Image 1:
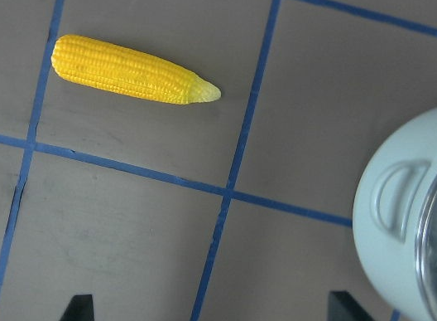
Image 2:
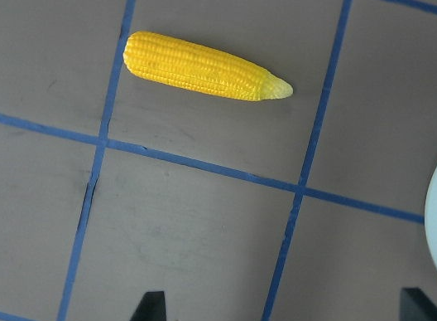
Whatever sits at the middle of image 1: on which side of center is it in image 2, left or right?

right

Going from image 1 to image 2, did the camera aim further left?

yes

